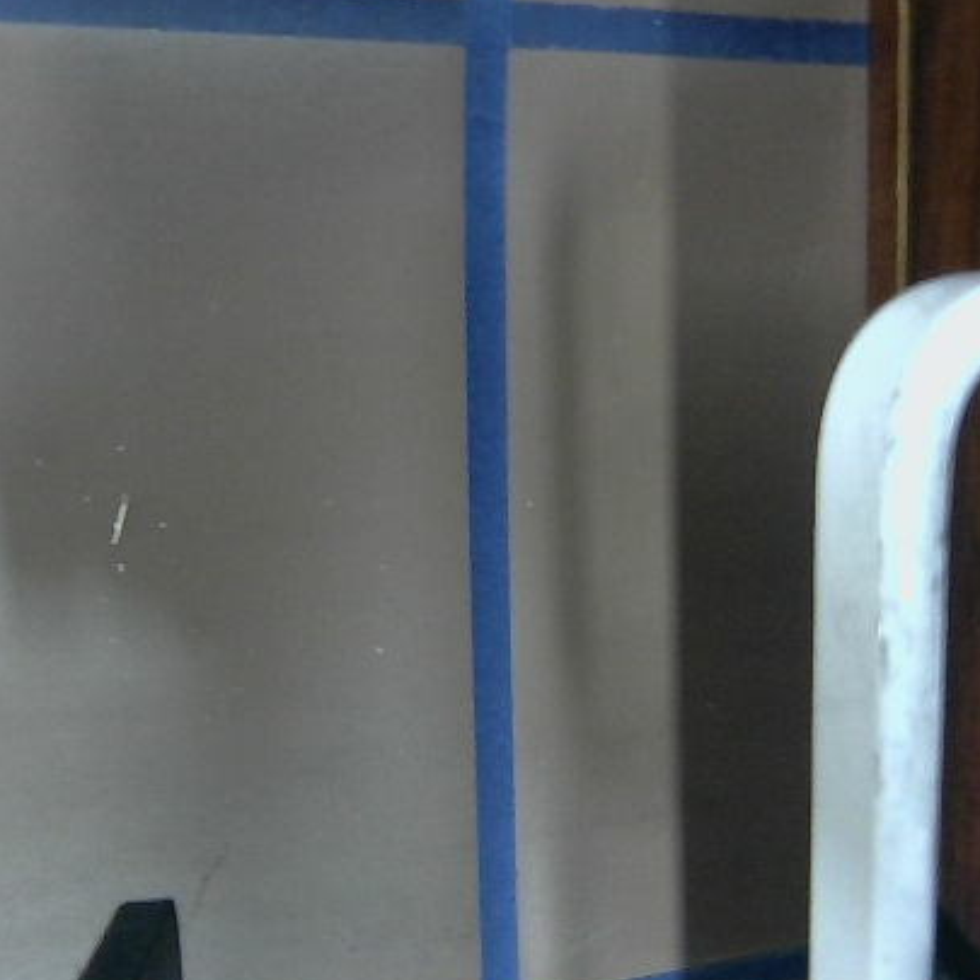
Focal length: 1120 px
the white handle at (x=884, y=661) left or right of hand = right
